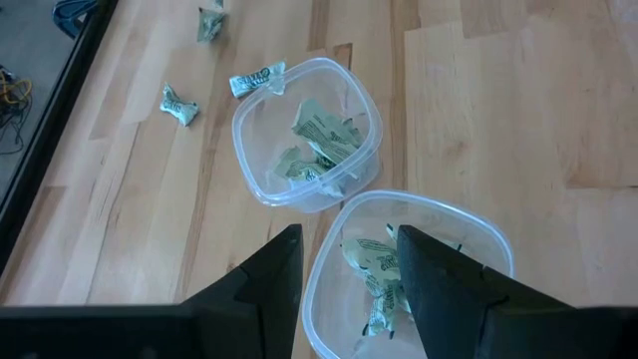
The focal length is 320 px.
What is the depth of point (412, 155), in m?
0.221
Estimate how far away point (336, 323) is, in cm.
19.7
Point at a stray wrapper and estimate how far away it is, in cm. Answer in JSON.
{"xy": [246, 83], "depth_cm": 28.8}
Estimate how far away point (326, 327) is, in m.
0.198
